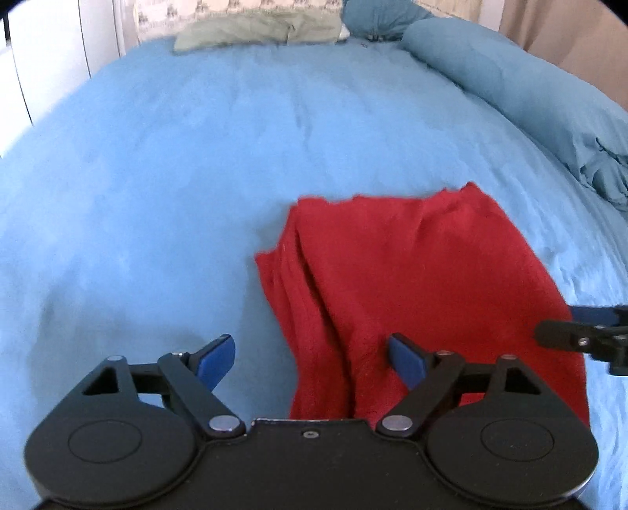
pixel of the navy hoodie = no navy hoodie in view
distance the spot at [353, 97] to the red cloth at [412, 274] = 384 millimeters
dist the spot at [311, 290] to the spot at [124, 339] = 127 millimeters
